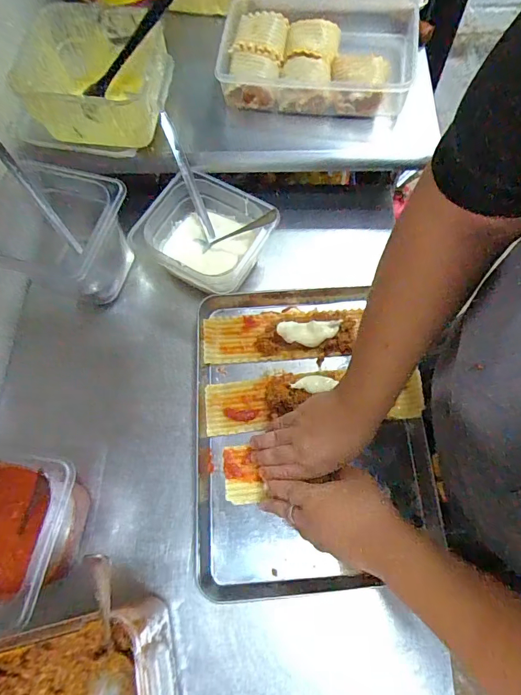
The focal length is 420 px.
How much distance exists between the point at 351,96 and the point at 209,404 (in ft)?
1.59

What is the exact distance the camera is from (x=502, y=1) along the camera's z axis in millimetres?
1698

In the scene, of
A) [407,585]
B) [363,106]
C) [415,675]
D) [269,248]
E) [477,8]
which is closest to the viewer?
[407,585]

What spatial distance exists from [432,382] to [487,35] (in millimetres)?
2150

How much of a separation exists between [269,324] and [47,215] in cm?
35.3

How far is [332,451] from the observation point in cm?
47.4

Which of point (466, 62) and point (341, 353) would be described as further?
point (466, 62)

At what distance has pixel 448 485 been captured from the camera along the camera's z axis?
0.37 meters

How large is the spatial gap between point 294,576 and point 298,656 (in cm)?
8.2

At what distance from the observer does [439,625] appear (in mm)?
341

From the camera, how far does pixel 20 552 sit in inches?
18.71

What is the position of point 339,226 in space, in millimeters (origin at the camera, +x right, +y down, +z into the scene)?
(135, -205, 695)

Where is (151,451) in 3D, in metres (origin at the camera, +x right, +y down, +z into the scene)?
(-0.149, 0.144, 0.583)

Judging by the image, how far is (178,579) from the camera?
524 mm

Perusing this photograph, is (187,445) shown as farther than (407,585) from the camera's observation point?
Yes

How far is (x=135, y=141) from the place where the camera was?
1.890ft

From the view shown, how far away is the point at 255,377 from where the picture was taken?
61.4 centimetres

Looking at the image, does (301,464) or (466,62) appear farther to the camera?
(466,62)

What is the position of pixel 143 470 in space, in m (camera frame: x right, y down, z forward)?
(-0.158, 0.166, 0.575)

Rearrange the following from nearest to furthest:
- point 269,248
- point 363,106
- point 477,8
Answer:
point 363,106, point 269,248, point 477,8

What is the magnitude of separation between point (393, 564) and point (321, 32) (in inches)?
28.64

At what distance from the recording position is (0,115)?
22.47 inches

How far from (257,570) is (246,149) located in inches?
22.86
